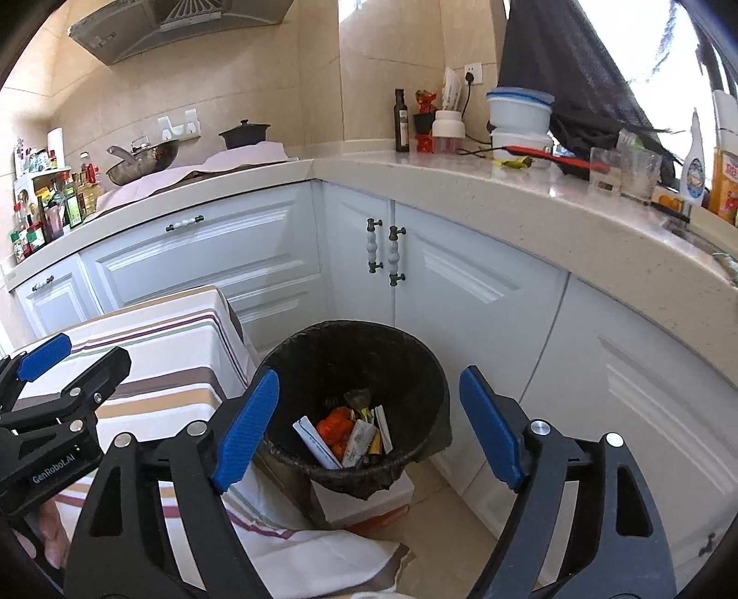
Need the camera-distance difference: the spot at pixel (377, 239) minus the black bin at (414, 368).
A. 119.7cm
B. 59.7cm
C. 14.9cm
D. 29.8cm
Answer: C.
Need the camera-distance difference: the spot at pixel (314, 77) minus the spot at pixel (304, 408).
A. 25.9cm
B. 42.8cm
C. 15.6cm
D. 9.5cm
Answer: B.
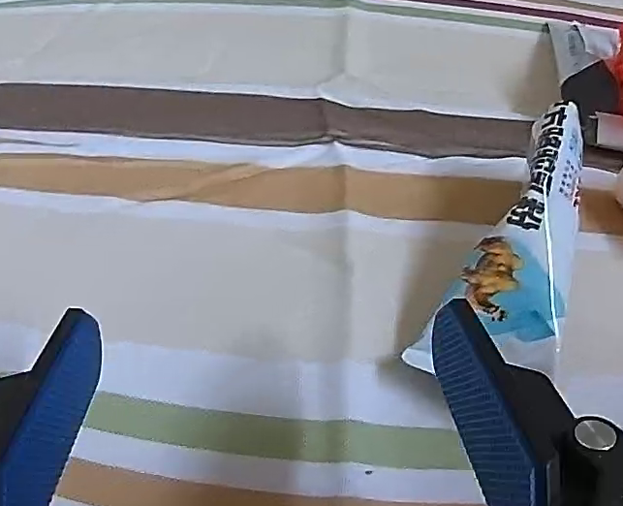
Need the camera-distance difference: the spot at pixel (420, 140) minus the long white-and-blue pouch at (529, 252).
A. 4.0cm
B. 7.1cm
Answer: B.
